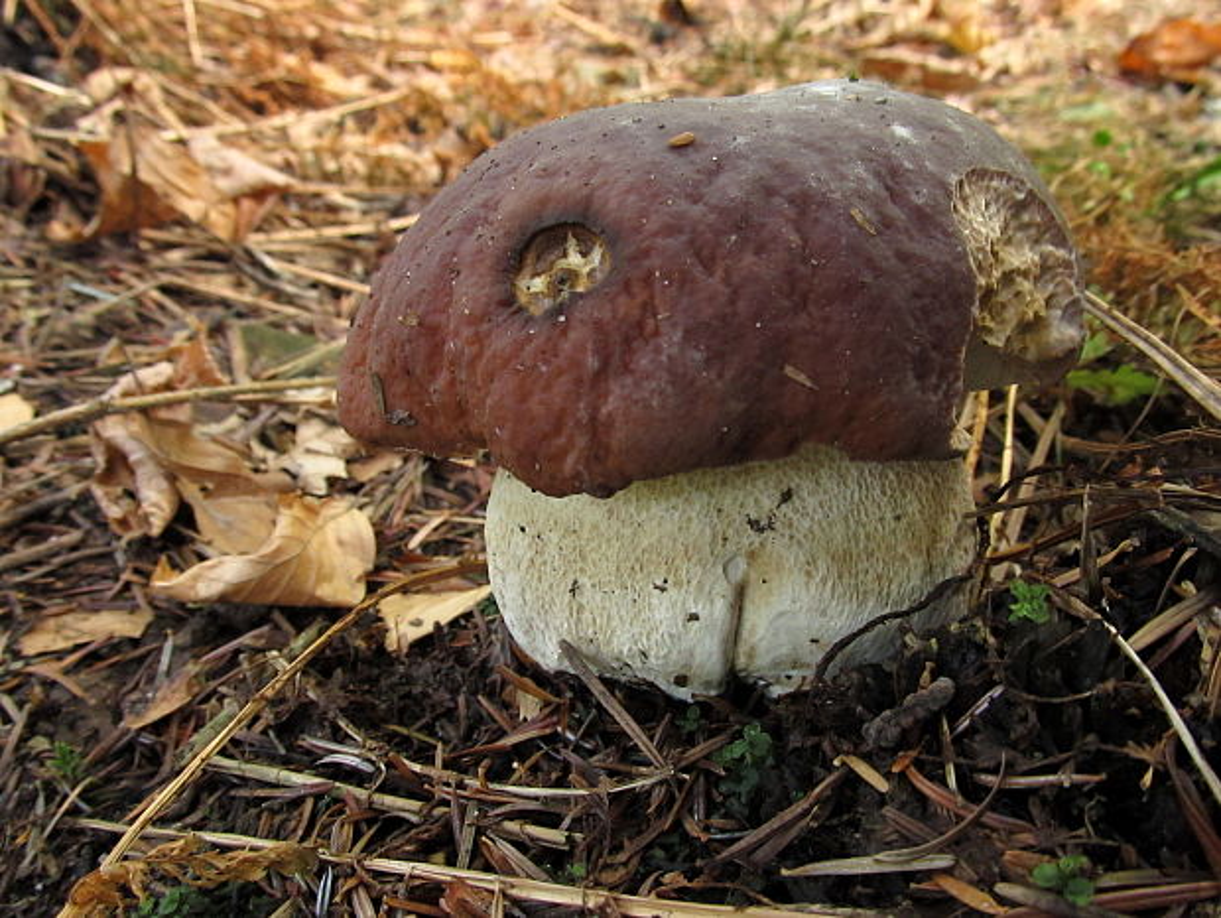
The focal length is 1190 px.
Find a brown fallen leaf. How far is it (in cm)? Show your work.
Pixel: (168, 180)
Edges: (89, 164), (290, 188)
Span in the image = √((290 − 89)² + (188 − 164)²) = 202 px
Actual span ≈ 6.4 cm
Distance from the camera = focal length × actual span ÷ span in the image = 1190 × 6.4 ÷ 202 = 37.7 cm
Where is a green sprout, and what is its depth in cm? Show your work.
Pixel: (745, 765)
Edges: (731, 808), (757, 723)
Span in the image = √((757 − 731)² + (808 − 723)²) = 89 px
Actual span ≈ 1.4 cm
Distance from the camera = focal length × actual span ÷ span in the image = 1190 × 1.4 ÷ 89 = 18.7 cm
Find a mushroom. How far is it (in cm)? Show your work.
Pixel: (717, 365)
Edges: (357, 436), (1072, 253)
Span in the image = √((1072 − 357)² + (436 − 253)²) = 738 px
Actual span ≈ 10.8 cm
Distance from the camera = focal length × actual span ÷ span in the image = 1190 × 10.8 ÷ 738 = 17.4 cm
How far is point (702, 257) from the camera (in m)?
0.16
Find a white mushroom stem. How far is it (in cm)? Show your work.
Pixel: (731, 566)
Edges: (495, 590), (971, 542)
Span in the image = √((971 − 495)² + (590 − 542)²) = 478 px
Actual span ≈ 7.6 cm
Distance from the camera = focal length × actual span ÷ span in the image = 1190 × 7.6 ÷ 478 = 18.9 cm
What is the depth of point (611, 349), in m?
0.16
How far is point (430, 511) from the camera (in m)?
0.28
